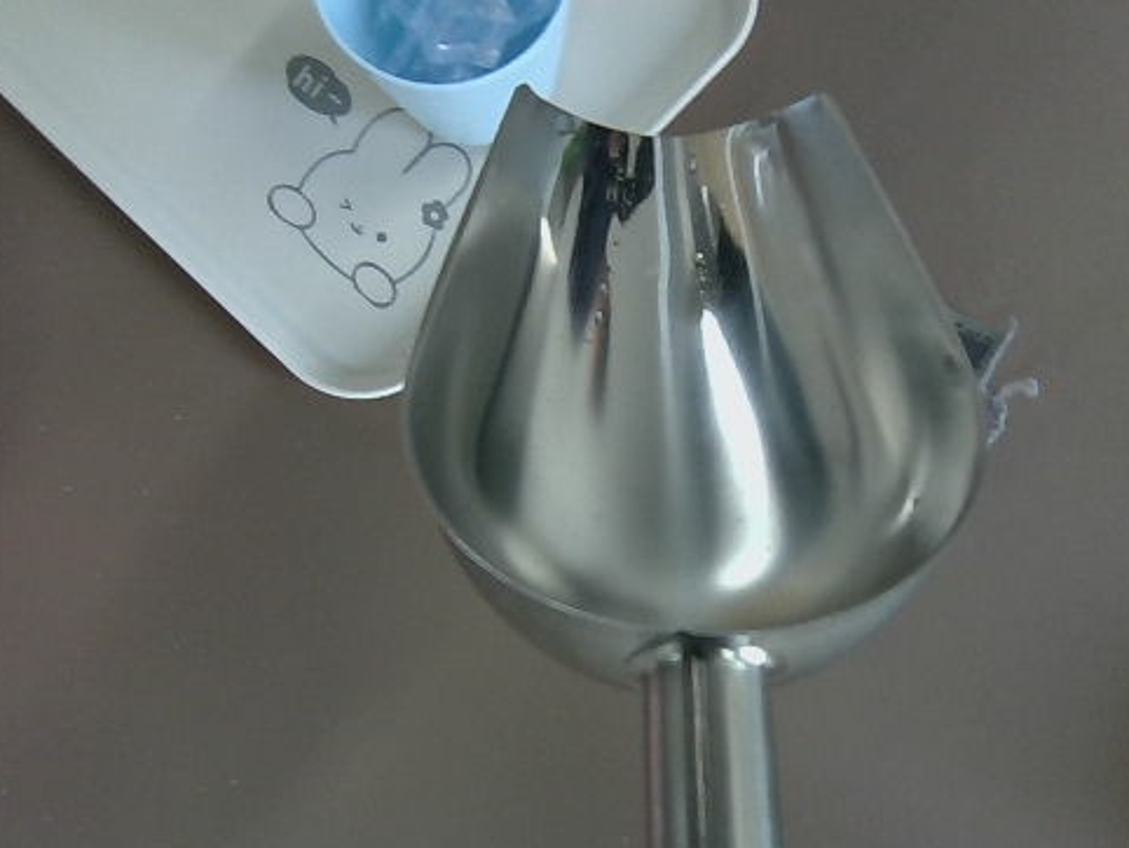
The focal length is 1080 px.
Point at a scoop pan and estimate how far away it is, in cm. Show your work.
Position in the image: (692, 385)
Edge pixels: (416, 467), (885, 614)
Apparent span = √((885 − 416)² + (614 − 467)²) = 491 px
Actual span ≈ 6.4 cm
Depth = focal length × actual span / apparent span = 1080 × 6.4 / 491 = 14.1 cm
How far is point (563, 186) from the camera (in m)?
0.162
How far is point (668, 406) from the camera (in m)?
0.144
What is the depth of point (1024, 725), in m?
0.386
